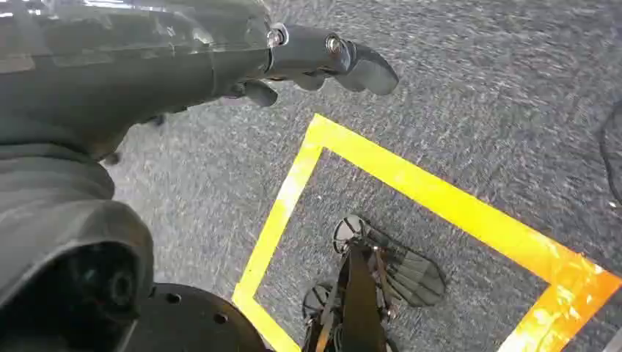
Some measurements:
the spot at (x=606, y=158) distance from lens ... 28.2 centimeters.
the spot at (x=425, y=292) distance from lens ... 34.0 centimeters.
the spot at (x=588, y=331) distance from lens ... 28.4 centimeters.
the spot at (x=576, y=328) distance from lens ... 28.6 centimeters.
the spot at (x=601, y=268) distance from lens ... 28.0 centimeters.
